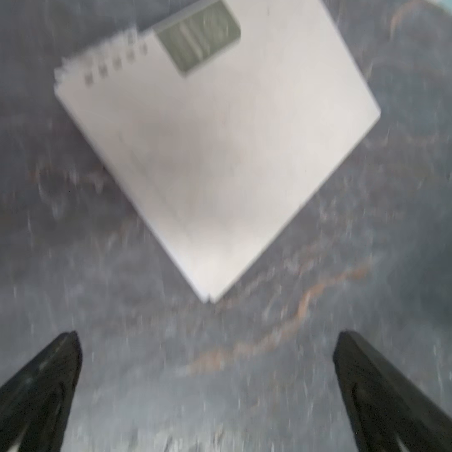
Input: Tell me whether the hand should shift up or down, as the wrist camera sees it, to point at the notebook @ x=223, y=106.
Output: up
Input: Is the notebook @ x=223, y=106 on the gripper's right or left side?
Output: right
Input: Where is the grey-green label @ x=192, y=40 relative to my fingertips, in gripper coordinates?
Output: left by 7 mm; up by 89 mm; forward by 157 mm
